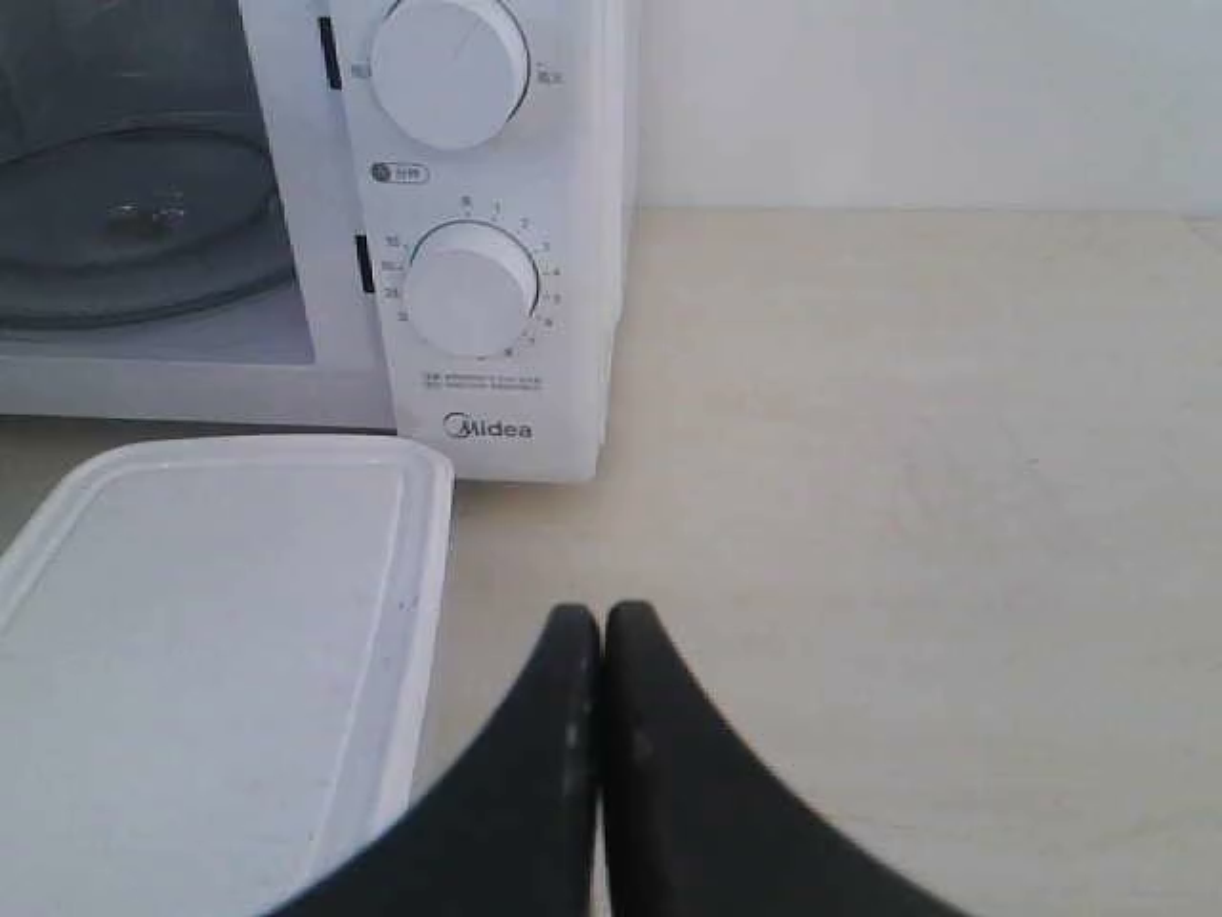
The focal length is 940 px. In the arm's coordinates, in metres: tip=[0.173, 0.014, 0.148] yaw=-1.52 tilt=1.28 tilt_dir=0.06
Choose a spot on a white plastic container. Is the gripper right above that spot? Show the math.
White plastic container: pixel (218, 602)
Where the gripper would land: below the image
Gap right in the image ≈ -0.116 m
Gap up in the image ≈ 0.117 m
Image right, in the arm's axes = (cos(yaw), sin(yaw)) = (cos(-1.52), sin(-1.52)) = (0.051, -0.999)
Image up, in the arm's axes = (-sin(yaw), cos(yaw)) = (0.999, 0.051)
Move = gap right × image right + gap up × image up = -0.116 × (0.051, -0.999) + 0.117 × (0.999, 0.051) = (0.111, 0.122) m
Goal = tip + move = (0.173, 0.014) + (0.111, 0.122) = (0.284, 0.136) m
Length of the move = √(0.111² + 0.122²) = 0.165 m
Lined up (within 0.02 m)? 0.165 ≥ 0.02, so no
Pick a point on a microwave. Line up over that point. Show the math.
Microwave: pixel (287, 211)
Where the gripper would land: below the image
Gap right in the image ≈ -0.121 m
Gap up in the image ≈ 0.259 m
Image right, in the arm's axes = (cos(yaw), sin(yaw)) = (cos(-1.52), sin(-1.52)) = (0.051, -0.999)
Image up, in the arm's axes = (-sin(yaw), cos(yaw)) = (0.999, 0.051)
Move = gap right × image right + gap up × image up = -0.121 × (0.051, -0.999) + 0.259 × (0.999, 0.051) = (0.253, 0.134) m
Goal = tip + move = (0.173, 0.014) + (0.253, 0.134) = (0.426, 0.148) m
Length of the move = √(0.253² + 0.134²) = 0.286 m
Already lined up (within 0.02 m)? 0.286 ≥ 0.02, so no
